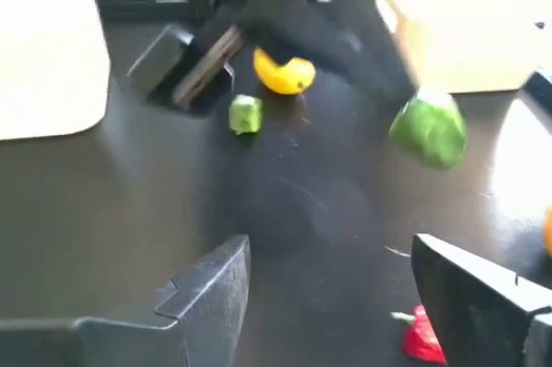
How far do the fingertips need to slide left or right to match up with the yellow lemon at (288, 79)? left by 1.1 inches
whats the distance to the small red pepper from the gripper fingers 4.6 inches
up or down in the cam view to aim at the yellow lemon at (288, 79) up
Where along the depth axis is the yellow lemon at (288, 79), counting from the camera? 12.6 inches
